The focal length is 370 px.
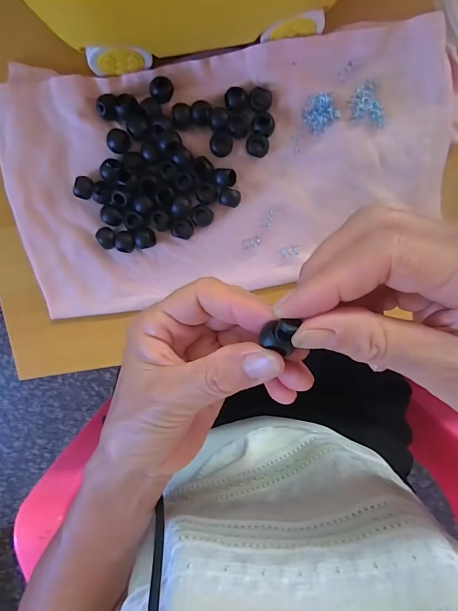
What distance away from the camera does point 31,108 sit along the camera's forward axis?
0.831 feet

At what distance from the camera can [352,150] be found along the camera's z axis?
0.258 metres

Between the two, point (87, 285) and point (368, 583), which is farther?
point (87, 285)

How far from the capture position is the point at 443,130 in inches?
9.84

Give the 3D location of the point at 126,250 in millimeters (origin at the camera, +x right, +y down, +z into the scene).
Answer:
(-73, -40, 265)

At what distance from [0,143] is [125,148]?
89 mm

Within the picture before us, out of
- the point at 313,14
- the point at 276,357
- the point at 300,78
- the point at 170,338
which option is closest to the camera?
the point at 276,357

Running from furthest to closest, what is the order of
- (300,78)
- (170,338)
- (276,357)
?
(300,78) > (170,338) > (276,357)

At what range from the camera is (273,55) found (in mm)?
244

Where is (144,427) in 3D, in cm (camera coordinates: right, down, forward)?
(-4.1, 6.0, 18.1)

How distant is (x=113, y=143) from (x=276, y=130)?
4.40 inches

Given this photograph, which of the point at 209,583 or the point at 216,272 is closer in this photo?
the point at 209,583

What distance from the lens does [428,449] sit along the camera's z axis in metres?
0.434

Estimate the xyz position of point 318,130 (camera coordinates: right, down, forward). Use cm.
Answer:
(6.2, -12.1, 25.6)

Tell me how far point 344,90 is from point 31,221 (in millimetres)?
237

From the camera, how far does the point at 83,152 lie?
25.9 cm

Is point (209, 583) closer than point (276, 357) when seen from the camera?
No

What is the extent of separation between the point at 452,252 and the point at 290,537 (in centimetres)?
21.3

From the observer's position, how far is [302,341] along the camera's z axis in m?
0.142

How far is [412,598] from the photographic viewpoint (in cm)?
19.5

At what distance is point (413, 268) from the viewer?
0.127 m

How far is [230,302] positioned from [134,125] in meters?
0.156

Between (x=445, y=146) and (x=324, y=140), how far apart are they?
0.266ft
